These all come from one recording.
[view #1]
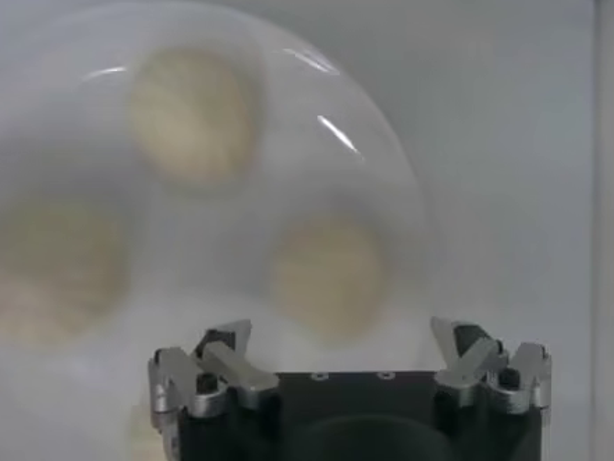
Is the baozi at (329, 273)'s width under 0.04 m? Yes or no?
no
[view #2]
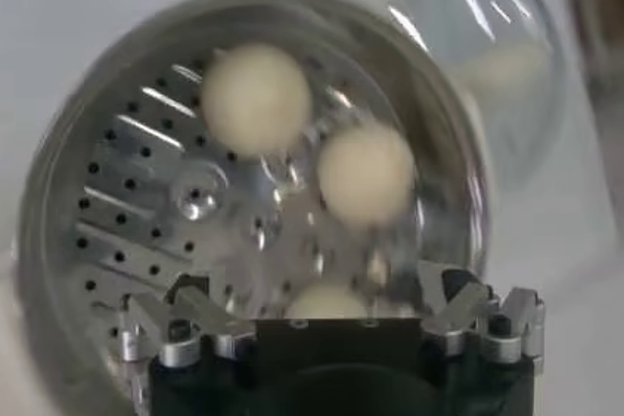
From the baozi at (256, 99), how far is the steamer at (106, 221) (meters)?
0.124 m
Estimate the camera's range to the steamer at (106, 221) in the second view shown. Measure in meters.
0.312 m
